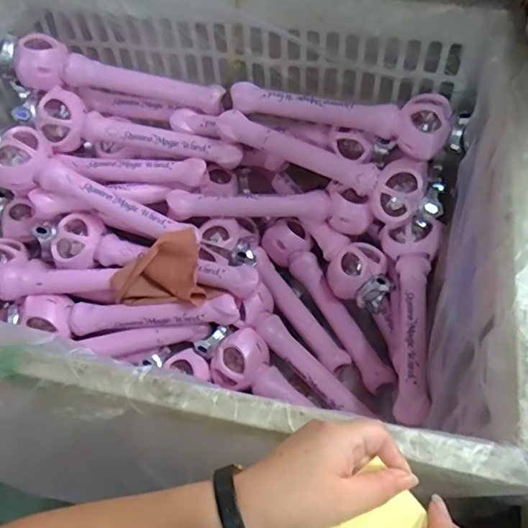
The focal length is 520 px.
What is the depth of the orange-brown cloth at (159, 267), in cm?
79.4
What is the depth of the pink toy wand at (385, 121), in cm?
80.5
